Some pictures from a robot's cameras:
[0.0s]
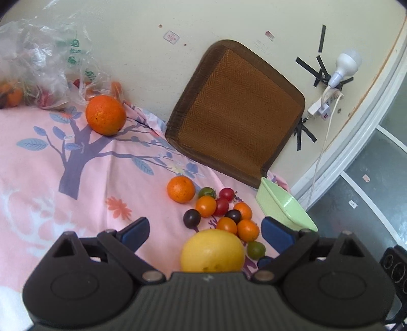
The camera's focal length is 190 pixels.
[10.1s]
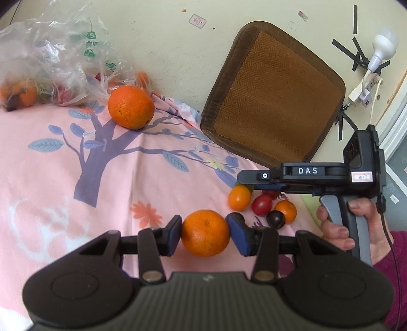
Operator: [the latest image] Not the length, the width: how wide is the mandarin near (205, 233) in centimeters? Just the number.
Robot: 3.5
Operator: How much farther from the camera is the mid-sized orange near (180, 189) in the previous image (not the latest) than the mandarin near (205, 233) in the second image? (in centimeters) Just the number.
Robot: 13.4
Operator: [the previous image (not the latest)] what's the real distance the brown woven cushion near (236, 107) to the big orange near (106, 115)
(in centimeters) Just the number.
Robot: 35.3
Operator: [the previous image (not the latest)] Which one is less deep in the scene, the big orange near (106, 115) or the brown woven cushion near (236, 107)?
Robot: big orange
